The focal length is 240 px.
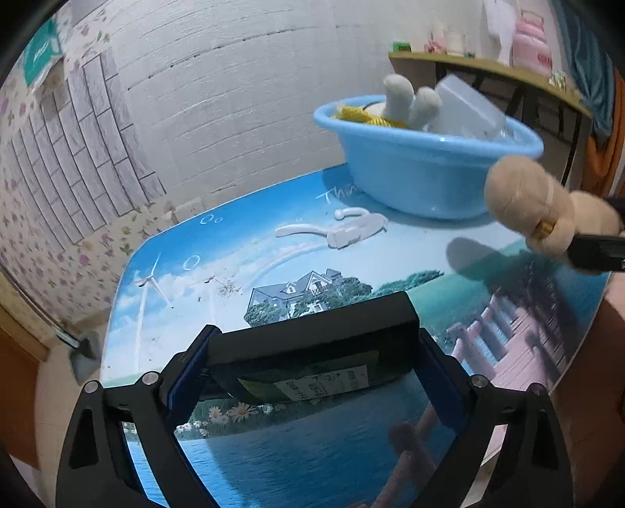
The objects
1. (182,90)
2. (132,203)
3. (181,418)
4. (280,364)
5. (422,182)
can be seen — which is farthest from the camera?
(132,203)

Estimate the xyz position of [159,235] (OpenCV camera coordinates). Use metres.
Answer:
(-0.221, -0.037, 0.291)

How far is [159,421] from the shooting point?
0.046m

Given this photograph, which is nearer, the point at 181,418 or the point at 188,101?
the point at 181,418

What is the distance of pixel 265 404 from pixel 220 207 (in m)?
0.260

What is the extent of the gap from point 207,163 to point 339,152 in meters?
0.472

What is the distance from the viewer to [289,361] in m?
0.086

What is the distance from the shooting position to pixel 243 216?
273 millimetres

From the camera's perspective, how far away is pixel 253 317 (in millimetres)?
170

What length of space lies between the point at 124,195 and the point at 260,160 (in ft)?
1.658

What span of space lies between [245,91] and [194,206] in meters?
0.432

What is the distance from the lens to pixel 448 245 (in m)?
0.185

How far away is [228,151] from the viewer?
68.5 cm

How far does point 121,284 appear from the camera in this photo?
234 millimetres

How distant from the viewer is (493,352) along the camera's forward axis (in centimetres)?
11.4

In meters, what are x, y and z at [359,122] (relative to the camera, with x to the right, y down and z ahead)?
(0.040, -0.123, 0.184)

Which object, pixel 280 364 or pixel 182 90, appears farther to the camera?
pixel 182 90
